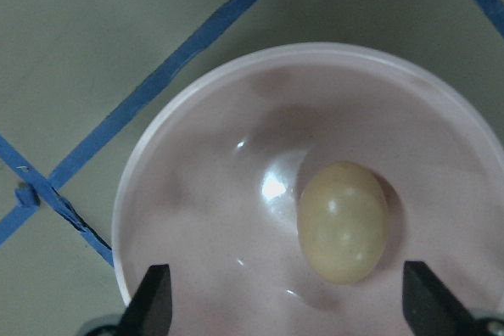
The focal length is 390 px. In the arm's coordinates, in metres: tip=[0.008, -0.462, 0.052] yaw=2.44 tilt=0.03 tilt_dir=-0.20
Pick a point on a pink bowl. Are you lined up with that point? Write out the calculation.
Pink bowl: pixel (220, 168)
Where the gripper would land: (280, 233)
Error right in the image: about -0.029 m
Error up in the image: about 0.036 m
Image right, in the arm's axes = (cos(yaw), sin(yaw)) = (cos(2.44), sin(2.44)) = (-0.764, 0.645)
Image up, in the arm's axes = (-sin(yaw), cos(yaw)) = (-0.645, -0.764)
Move = error right * image right + error up * image up = -0.029 * (-0.764, 0.645) + 0.036 * (-0.645, -0.764) = (-0.001, -0.046) m
Target = tip + move = (0.008, -0.462) + (-0.001, -0.046) = (0.007, -0.508) m
Length of the move = sqrt((-0.001)^2 + (-0.046)^2) = 0.046 m
Lined up (within 0.02 m)? 0.046 >= 0.02, so no
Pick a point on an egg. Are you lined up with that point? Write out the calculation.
Egg: pixel (342, 215)
Where the gripper would land: (280, 233)
Error right in the image: about 0.028 m
Error up in the image: about 0.016 m
Image right, in the arm's axes = (cos(yaw), sin(yaw)) = (cos(2.44), sin(2.44)) = (-0.764, 0.645)
Image up, in the arm's axes = (-sin(yaw), cos(yaw)) = (-0.645, -0.764)
Move = error right * image right + error up * image up = 0.028 * (-0.764, 0.645) + 0.016 * (-0.645, -0.764) = (-0.032, 0.006) m
Target = tip + move = (0.008, -0.462) + (-0.032, 0.006) = (-0.024, -0.456) m
Length of the move = sqrt((-0.032)^2 + 0.006^2) = 0.033 m
Lined up (within 0.02 m)? 0.033 >= 0.02, so no
